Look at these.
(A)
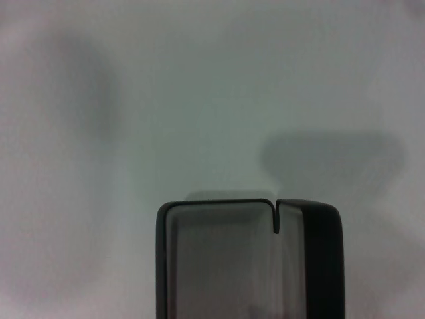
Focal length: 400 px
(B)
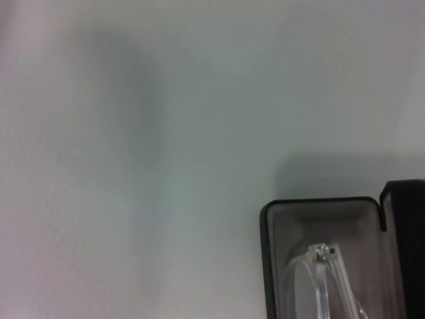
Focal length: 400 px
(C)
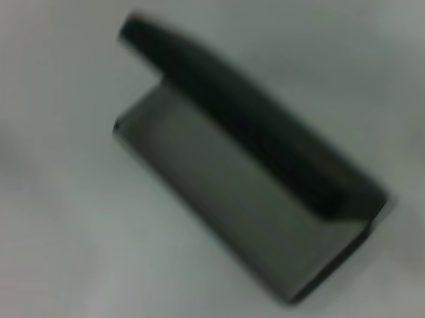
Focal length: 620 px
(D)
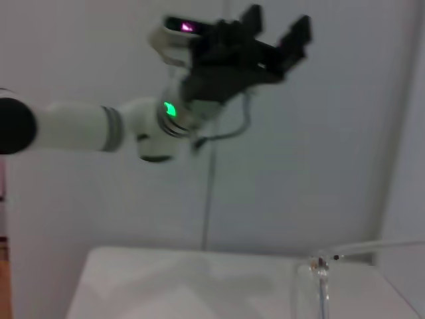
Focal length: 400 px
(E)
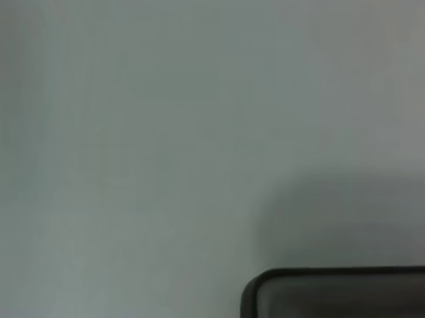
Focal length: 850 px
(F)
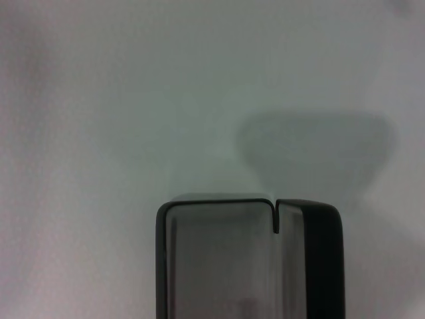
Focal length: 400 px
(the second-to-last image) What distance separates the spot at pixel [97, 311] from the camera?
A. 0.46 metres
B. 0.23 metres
B.
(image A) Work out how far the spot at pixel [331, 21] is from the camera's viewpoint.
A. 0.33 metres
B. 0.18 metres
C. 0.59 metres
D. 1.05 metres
A.
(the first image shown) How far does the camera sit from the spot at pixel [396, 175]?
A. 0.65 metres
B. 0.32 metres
B.
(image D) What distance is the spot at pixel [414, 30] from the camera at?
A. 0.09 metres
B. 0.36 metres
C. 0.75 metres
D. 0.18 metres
C.
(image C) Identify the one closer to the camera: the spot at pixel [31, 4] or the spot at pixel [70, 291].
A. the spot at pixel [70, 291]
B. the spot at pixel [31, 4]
A.
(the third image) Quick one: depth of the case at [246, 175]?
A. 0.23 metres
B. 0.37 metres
B.
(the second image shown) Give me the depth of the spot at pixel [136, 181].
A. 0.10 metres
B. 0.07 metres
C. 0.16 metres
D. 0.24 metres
D.
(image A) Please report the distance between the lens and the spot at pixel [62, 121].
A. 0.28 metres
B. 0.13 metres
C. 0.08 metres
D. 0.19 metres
A.
